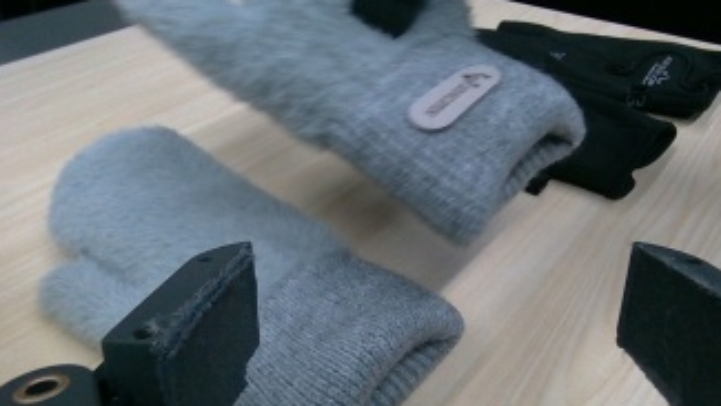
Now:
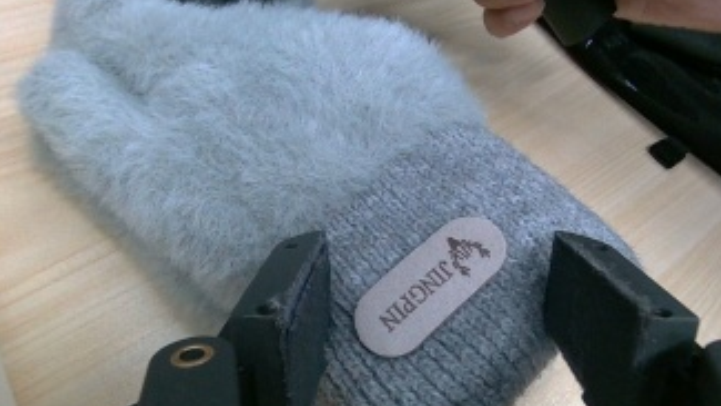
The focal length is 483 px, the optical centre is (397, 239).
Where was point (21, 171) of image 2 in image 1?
[23, 336]
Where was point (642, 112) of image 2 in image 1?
hidden
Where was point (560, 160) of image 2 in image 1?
hidden
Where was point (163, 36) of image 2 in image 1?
[117, 208]
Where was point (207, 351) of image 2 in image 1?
on the gripper
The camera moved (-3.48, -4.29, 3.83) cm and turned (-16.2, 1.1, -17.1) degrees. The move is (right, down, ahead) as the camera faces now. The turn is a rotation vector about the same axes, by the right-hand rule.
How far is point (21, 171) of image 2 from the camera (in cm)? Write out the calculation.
Match in image 1: (23, 336)
Lens distortion: small
Corrected for the turn = (23, 336) rotated by (16.2, -1.1, 17.1) degrees = (10, 81)
Shift in y = 81 - 171 = -90 px
Pixels from centre = 81 - 239 = -158 px
Depth = (focal length * move down - pixels from centre * move ahead) / shift = (483 * (-4.29) - (-158) * 3.83) / (-90) = (-2072.07 - (-605.14)) / (-90) = -1466.93 / (-90) = 16.3 cm
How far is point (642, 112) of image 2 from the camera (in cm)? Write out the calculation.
Match in image 1: hidden, so can't triangulate
Estimated depth ~ 23.4 cm
